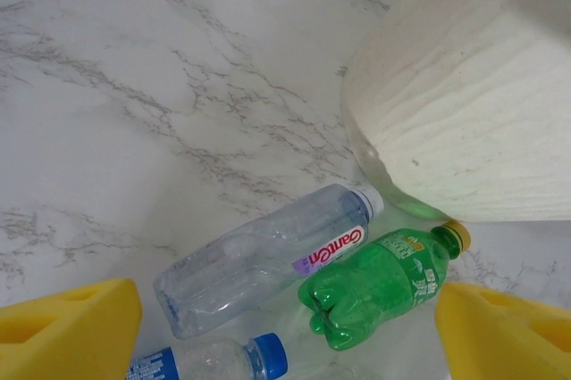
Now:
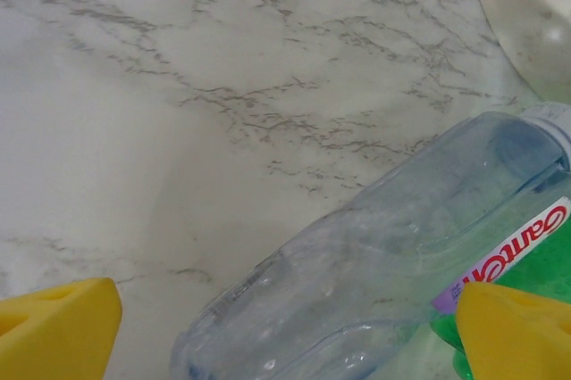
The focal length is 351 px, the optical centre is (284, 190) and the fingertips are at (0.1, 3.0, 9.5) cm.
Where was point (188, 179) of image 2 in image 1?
[173, 195]
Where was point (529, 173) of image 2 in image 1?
[345, 212]
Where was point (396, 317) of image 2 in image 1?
[274, 267]
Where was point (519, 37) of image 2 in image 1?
[359, 152]
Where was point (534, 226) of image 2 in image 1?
[345, 237]
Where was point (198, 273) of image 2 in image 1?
[170, 249]
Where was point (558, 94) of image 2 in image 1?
[377, 182]
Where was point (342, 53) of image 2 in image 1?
[269, 143]
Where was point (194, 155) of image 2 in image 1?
[179, 183]
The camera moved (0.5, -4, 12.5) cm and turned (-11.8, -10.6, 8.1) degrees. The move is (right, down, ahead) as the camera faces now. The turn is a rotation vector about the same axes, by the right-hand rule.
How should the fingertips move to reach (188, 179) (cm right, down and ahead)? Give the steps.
Match in image 1: (173, 195)
Lens distortion: small
Without the rotation = (173, 195) rotated by (11.8, 10.6, -8.1) degrees = (237, 134)
Shift in x = 237 − 188 = 49 px
Pixels from centre = 237 − 284 = -47 px
Depth = (focal length × move right − pixels from centre × move ahead) / shift = (351 × 0.5 − (-47) × 12.5) / 49 = (175.5 − (-587.5)) / 49 = 763 / 49 = 15.6 cm
Right of the camera = (x − centre x) × depth / focal length = (188 − 284) × 15.6 / 351 = -4.3 cm
Down from the camera = (y − centre y) × depth / focal length = (179 − 190) × 15.6 / 351 = -0.5 cm
From the fingertips = (right, down, depth) − fingertips = (-4.3, -0.5, 15.6) − (0.1, 3.0, 9.5) = (-4.4, -3.5, 6.1) cm
Would the fingertips close on that exact spot? no
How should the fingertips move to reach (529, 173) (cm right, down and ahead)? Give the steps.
Match in image 1: (345, 212)
Lens distortion: small
Without the rotation = (345, 212) rotated by (11.8, 10.6, -8.1) degrees = (413, 124)
Shift in x = 413 − 529 = -116 px
Pixels from centre = 413 − 284 = 129 px
Depth = (focal length × move right − pixels from centre × move ahead) / shift = (351 × 0.5 − 129 × 12.5) / (-116) = (175.5 − 1612.5) / (-116) = -1437 / (-116) = 12.4 cm
Right of the camera = (x − centre x) × depth / focal length = (529 − 284) × 12.4 / 351 = 8.7 cm
Down from the camera = (y − centre y) × depth / focal length = (173 − 190) × 12.4 / 351 = -0.6 cm
From the fingertips = (right, down, depth) − fingertips = (8.7, -0.6, 12.4) − (0.1, 3.0, 9.5) = (8.6, -3.6, 2.9) cm
Would the fingertips close on that exact spot? no
